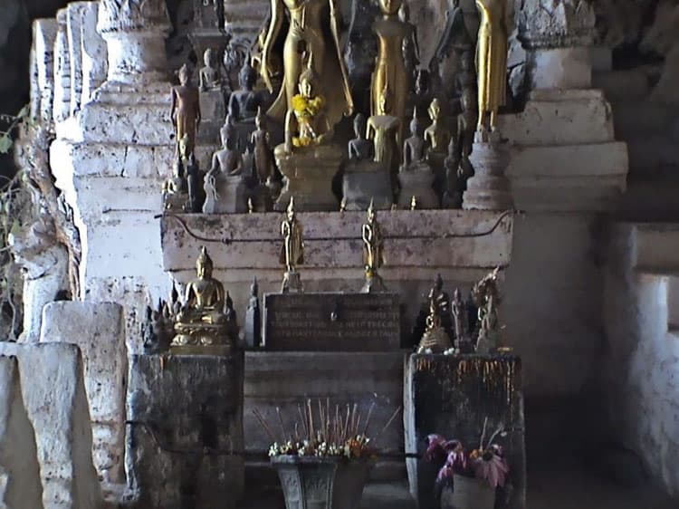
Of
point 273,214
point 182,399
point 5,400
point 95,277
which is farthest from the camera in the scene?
point 95,277

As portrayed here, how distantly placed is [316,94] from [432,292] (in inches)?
54.6

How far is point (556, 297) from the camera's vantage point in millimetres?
6109

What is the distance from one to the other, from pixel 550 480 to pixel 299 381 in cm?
140

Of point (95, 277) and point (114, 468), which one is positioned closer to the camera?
point (114, 468)

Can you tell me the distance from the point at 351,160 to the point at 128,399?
1810mm

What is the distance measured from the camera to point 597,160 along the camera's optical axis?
5891 millimetres

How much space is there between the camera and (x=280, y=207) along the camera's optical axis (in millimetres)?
5539

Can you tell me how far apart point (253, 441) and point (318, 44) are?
7.02 ft

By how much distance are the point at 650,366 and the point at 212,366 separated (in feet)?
7.22

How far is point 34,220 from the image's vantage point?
798 cm

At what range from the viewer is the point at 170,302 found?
540 cm

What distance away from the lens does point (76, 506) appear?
379 centimetres

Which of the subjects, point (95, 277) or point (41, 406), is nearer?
point (41, 406)

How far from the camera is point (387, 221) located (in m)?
5.33

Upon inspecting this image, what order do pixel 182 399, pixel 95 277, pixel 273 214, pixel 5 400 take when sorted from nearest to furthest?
pixel 5 400
pixel 182 399
pixel 273 214
pixel 95 277

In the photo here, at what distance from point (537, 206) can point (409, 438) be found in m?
2.00

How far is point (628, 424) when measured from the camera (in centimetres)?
562

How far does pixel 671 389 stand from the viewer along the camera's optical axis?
5055 millimetres

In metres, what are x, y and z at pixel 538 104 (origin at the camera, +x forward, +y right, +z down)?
(5.98, 1.08, -0.82)

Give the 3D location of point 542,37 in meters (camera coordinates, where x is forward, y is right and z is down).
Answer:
(6.02, 1.11, -1.19)

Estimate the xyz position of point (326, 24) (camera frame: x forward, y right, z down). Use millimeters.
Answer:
(5867, -70, -1227)

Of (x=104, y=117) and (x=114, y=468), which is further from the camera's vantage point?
(x=104, y=117)
